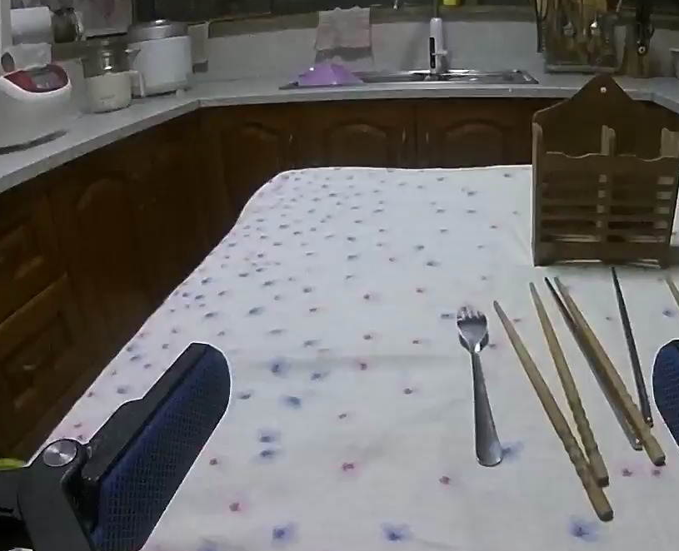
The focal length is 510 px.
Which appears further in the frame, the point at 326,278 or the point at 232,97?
the point at 232,97

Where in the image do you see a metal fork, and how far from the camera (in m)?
(480, 384), 0.340 m

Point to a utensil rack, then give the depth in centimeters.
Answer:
(580, 27), 149.6 centimeters

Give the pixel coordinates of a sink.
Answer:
(446, 76)

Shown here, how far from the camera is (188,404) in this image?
3.85 inches

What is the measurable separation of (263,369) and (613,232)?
343 mm

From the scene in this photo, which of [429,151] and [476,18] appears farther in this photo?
[476,18]

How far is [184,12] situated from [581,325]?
2.364 metres

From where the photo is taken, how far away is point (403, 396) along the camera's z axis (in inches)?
13.31

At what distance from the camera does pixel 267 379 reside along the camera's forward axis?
0.369 m

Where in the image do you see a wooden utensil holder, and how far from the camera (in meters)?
(606, 193), 0.429 meters

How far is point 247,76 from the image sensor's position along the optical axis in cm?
203.9

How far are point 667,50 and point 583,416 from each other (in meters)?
1.924

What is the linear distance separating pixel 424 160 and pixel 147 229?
0.834 meters

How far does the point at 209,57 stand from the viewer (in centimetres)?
205.4

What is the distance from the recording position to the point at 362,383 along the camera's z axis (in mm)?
356

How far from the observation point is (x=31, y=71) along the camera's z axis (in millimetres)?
1008

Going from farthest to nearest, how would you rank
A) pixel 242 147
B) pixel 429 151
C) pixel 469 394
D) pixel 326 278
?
pixel 242 147 → pixel 429 151 → pixel 326 278 → pixel 469 394

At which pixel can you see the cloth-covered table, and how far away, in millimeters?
(338, 484), 276 millimeters

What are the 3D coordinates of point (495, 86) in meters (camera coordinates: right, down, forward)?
(0.442, -0.543, 1.367)

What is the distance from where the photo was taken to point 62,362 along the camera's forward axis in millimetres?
1056

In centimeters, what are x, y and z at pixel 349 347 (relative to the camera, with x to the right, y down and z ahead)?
(0.7, 5.5, 39.5)
